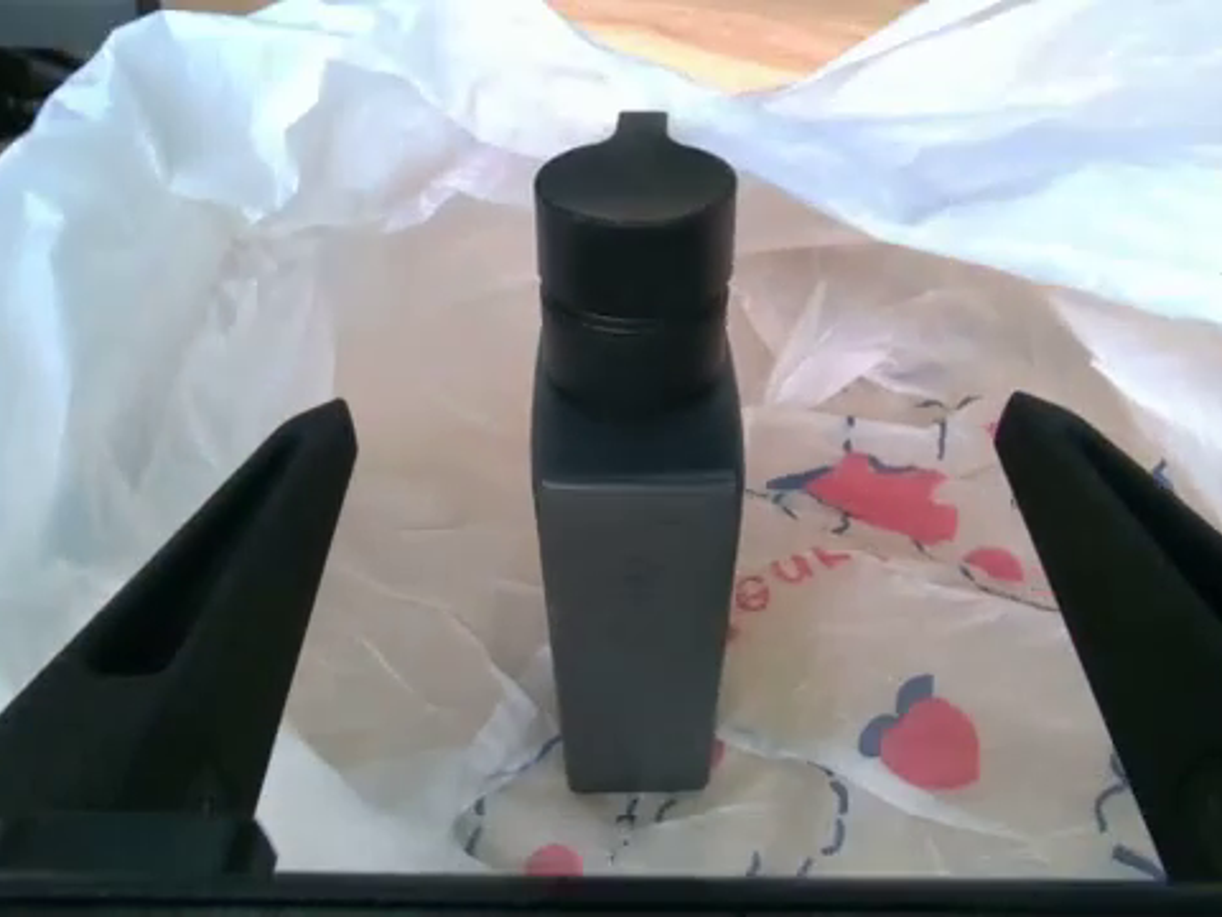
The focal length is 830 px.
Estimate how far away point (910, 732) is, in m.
0.199
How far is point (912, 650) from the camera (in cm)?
21.3
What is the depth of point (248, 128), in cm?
14.1
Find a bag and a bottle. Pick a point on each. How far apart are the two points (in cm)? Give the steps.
Bag: at (189, 306), depth ~ 14.8 cm
Bottle: at (635, 564), depth ~ 13.6 cm
Offset across the image ~ 9.1 cm
Depth offset = 14.8 - 13.6 = 1.2 cm
Distance = sqrt(offset across the image**2 + depth offset**2) = sqrt(9.1**2 + 1.2**2) = 9.2 cm
